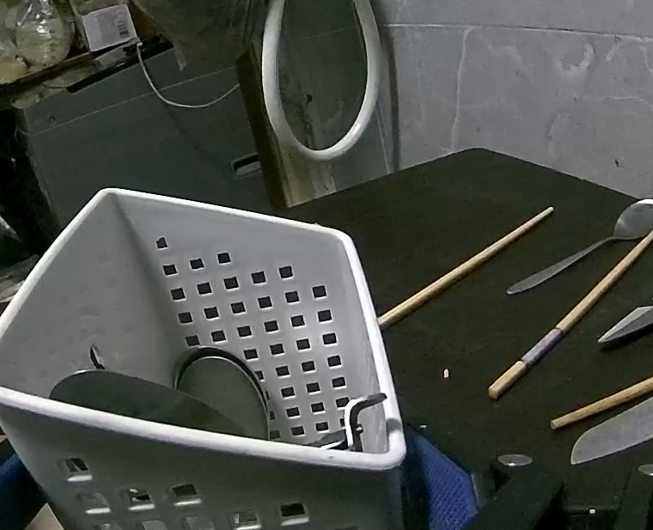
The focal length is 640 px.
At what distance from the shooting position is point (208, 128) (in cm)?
119.0

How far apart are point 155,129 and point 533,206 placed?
0.814m

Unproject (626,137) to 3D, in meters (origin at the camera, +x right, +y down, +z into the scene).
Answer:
(0.272, -0.113, 0.528)

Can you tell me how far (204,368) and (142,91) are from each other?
3.318 ft

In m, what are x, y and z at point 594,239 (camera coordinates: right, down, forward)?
(0.217, -0.021, 0.489)

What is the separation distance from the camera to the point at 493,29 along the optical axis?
639mm

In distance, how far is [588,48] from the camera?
1.732 ft

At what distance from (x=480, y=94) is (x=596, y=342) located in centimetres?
41.0

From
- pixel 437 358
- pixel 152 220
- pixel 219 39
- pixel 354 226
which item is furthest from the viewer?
pixel 219 39

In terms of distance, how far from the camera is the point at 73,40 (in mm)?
1863

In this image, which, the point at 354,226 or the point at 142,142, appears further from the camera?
the point at 142,142

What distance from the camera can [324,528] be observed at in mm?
122

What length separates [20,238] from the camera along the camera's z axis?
165.6 cm

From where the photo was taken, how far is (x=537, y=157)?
0.661 m

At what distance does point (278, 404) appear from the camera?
0.808 ft

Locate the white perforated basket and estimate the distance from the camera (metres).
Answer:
[221,303], 0.236 metres

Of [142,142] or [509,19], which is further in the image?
[142,142]

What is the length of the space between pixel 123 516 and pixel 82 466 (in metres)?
0.015
